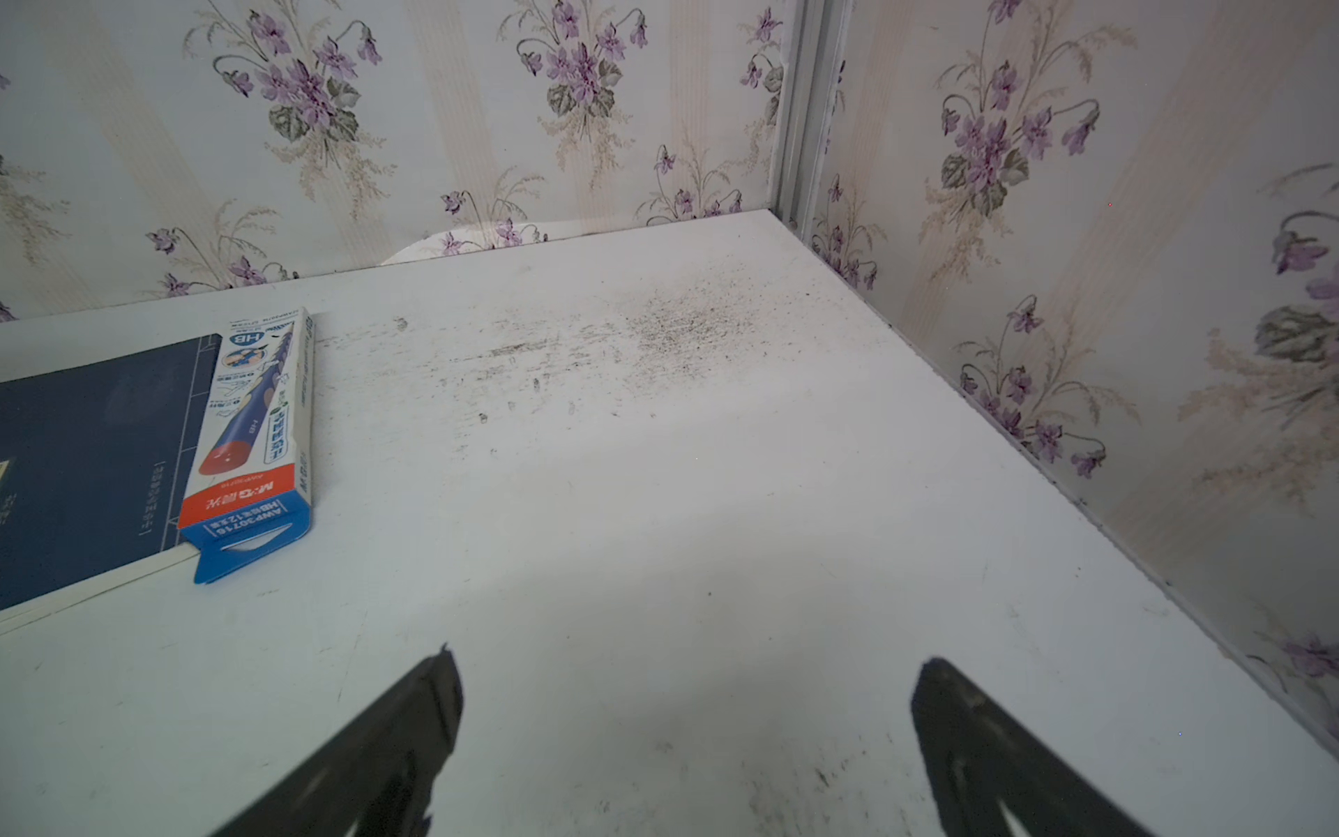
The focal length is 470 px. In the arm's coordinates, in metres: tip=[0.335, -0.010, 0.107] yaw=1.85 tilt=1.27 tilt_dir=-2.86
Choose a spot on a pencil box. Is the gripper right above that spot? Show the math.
Pencil box: pixel (254, 427)
Where the gripper would land: (676, 795)
Gap right in the image ≈ -0.239 m
Gap up in the image ≈ 0.152 m
Image right, in the arm's axes = (cos(yaw), sin(yaw)) = (cos(1.85), sin(1.85)) = (-0.276, 0.961)
Image up, in the arm's axes = (-sin(yaw), cos(yaw)) = (-0.961, -0.276)
Move = gap right × image right + gap up × image up = -0.239 × (-0.276, 0.961) + 0.152 × (-0.961, -0.276) = (-0.080, -0.272) m
Goal = tip + move = (0.335, -0.010) + (-0.080, -0.272) = (0.255, -0.282) m
Length of the move = √((-0.080)² + (-0.272)²) = 0.284 m
Lined up (within 0.02 m)? 0.284 ≥ 0.02, so no
